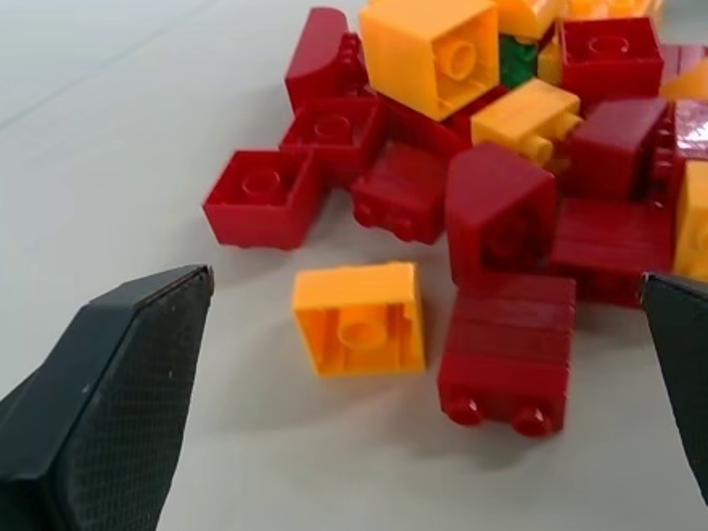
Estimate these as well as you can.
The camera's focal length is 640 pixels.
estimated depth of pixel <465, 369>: 148mm
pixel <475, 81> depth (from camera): 202mm
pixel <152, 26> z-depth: 373mm
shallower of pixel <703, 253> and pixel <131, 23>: pixel <703, 253>
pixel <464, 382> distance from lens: 145mm
